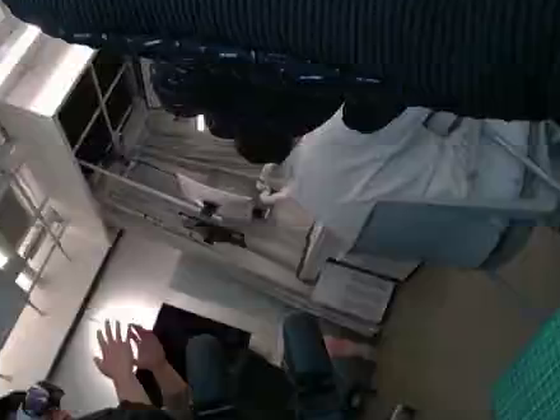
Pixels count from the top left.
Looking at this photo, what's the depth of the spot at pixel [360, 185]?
4.4 feet

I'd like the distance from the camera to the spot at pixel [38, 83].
9.2 feet

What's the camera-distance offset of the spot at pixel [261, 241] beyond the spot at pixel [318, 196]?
9.8 feet

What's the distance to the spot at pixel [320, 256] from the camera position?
13.3 feet

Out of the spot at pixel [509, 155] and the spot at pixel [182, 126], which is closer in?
the spot at pixel [509, 155]

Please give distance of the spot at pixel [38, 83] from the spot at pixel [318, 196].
7.1 feet

